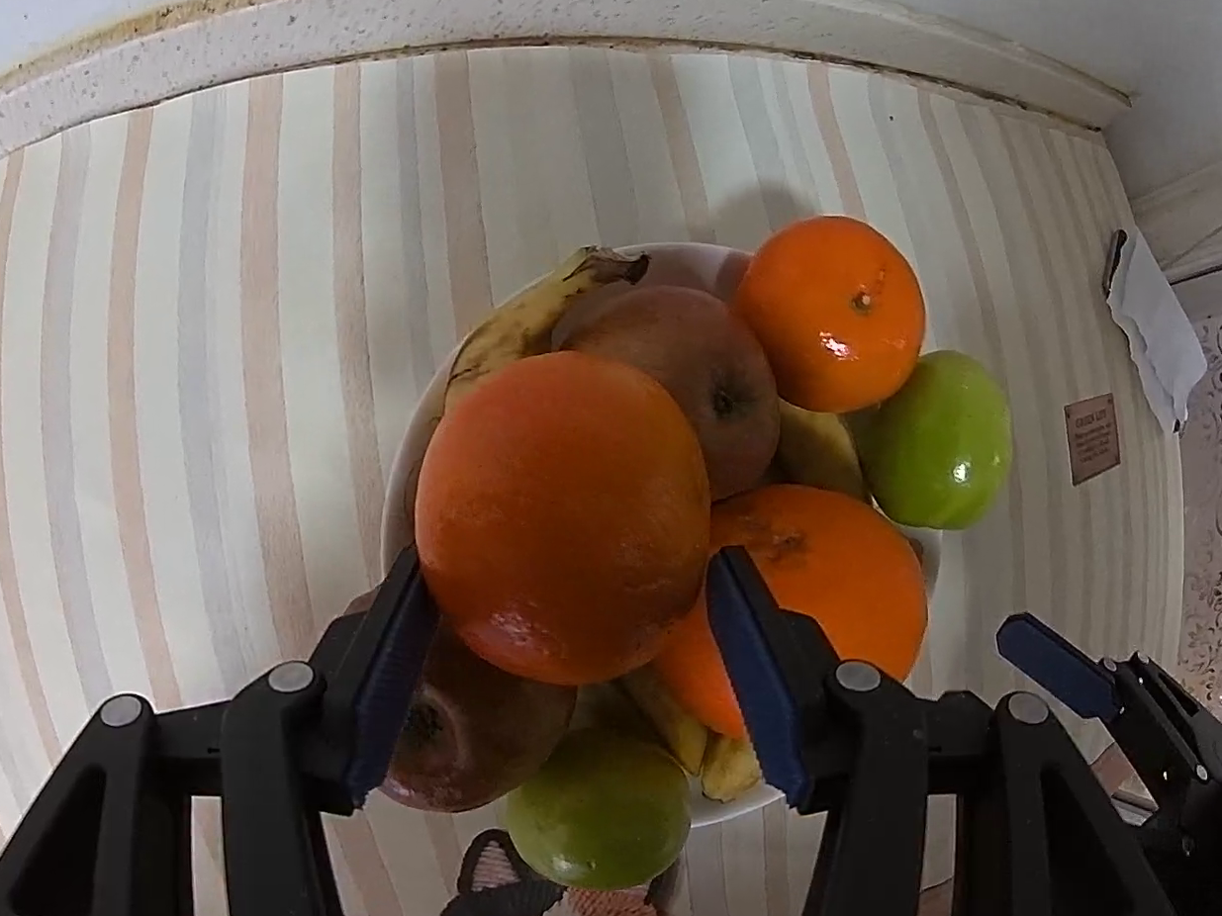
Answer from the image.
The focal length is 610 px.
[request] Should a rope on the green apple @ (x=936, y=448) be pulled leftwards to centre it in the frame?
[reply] Yes.
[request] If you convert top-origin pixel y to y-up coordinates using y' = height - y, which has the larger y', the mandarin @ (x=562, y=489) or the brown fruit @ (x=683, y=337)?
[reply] The brown fruit.
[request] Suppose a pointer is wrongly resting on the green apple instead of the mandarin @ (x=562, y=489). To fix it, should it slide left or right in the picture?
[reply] Left.
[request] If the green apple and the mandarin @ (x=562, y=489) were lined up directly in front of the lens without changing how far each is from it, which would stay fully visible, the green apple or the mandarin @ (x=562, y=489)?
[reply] The mandarin.
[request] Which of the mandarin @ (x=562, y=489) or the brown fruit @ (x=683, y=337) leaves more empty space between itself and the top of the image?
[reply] The mandarin.
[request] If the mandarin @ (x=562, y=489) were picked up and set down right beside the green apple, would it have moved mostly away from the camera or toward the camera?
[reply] Away from the camera.
